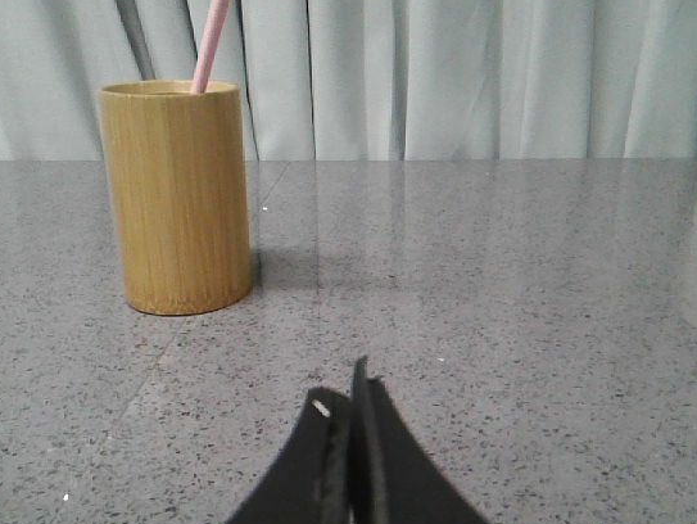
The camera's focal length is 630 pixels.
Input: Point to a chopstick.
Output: (215,25)
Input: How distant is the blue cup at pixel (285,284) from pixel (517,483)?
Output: The camera can't see the blue cup from here.
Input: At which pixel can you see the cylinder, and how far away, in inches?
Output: (179,198), 13.9 inches
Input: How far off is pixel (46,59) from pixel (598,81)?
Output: I get 24.9 inches.
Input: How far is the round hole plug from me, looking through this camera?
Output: This photo doesn't show any round hole plug.
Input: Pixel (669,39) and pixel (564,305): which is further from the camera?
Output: Pixel (669,39) sits farther back.
